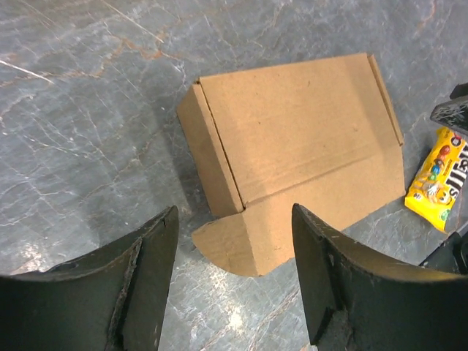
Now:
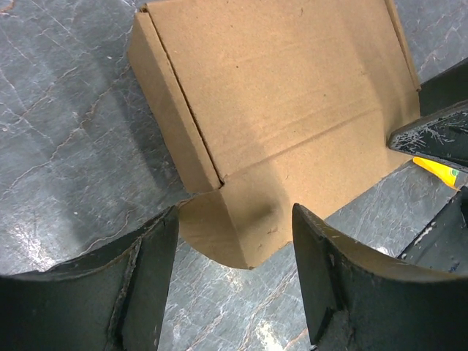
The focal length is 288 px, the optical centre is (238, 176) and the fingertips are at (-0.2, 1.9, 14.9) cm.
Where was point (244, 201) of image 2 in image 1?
[259, 223]
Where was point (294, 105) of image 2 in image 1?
[300, 152]
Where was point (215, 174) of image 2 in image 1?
[239, 200]
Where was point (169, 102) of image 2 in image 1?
[209, 146]
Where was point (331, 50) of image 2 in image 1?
[330, 111]
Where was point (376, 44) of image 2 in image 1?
[366, 107]
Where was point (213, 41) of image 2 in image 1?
[243, 104]
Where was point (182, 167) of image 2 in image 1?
[211, 194]
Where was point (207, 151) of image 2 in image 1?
[234, 183]
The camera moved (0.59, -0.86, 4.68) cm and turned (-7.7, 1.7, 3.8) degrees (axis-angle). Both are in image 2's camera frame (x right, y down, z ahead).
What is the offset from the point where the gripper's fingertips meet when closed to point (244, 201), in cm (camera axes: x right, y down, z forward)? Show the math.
Same point in image 1: (259, 223)
Lens distortion: small
With the camera's turn undone = (259, 223) rotated by (7.7, -1.7, -3.8) degrees = (252, 183)
Parallax in y = 183 - 201 = -18 px
Pixels from centre = 183 - 176 = 7 px
Depth = (focal length · move down - pixels from centre · move ahead) / parallax = (288 · (-0.86) - 7 · 4.68) / (-18) = (-247.68 - 32.76) / (-18) = -280.44 / (-18) = 15.6 cm
Right of the camera = (x - centre x) · depth / focal length = (244 - 238) · 15.6 / 288 = 0.3 cm
Down from the camera = (y - centre y) · depth / focal length = (201 - 176) · 15.6 / 288 = 1.4 cm
From the fingertips = (right, down, depth) - fingertips = (0.3, 1.4, 15.6) - (-0.2, 1.9, 14.9) = (0.5, -0.5, 0.7) cm
Is that point where the fingertips would close? maybe
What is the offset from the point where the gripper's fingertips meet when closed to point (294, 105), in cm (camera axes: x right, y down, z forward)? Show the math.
Same point in image 1: (300, 152)
Lens distortion: small
With the camera's turn undone = (300, 152) rotated by (7.7, -1.7, -3.8) degrees = (289, 109)
Parallax in x = 289 - 294 = -5 px, too small to triangulate
Estimated depth ≈ 16.1 cm
Right of the camera = (x - centre x) · depth / focal length = (294 - 238) · 16.1 / 288 = 3.1 cm
Down from the camera = (y - centre y) · depth / focal length = (105 - 176) · 16.1 / 288 = -4.0 cm
From the fingertips = (right, down, depth) - fingertips = (3.1, -4.0, 16.1) - (-0.2, 1.9, 14.9) = (3.3, -5.9, 1.2) cm
Is that point where the fingertips would close? no
